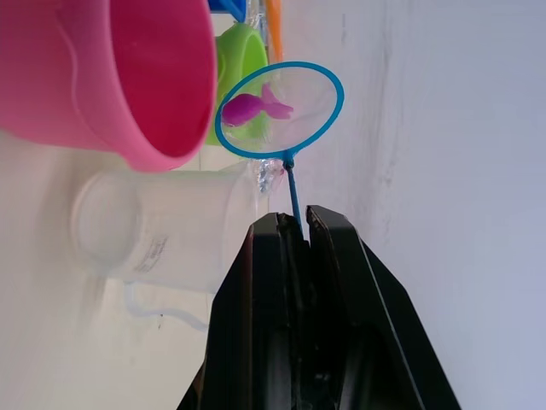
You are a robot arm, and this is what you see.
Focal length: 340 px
Seen from the camera, the spot at x=397, y=166 lies at a depth of 66.2 cm.
Measured from the camera, the spot at x=366, y=21 is 62.4 cm away.
The spot at x=355, y=126 appears at a camera distance of 66.7 cm.
In this image, the depth of the spot at x=200, y=120 is roughly 20.2 cm.
The depth of the spot at x=105, y=83 is 11.8 cm.
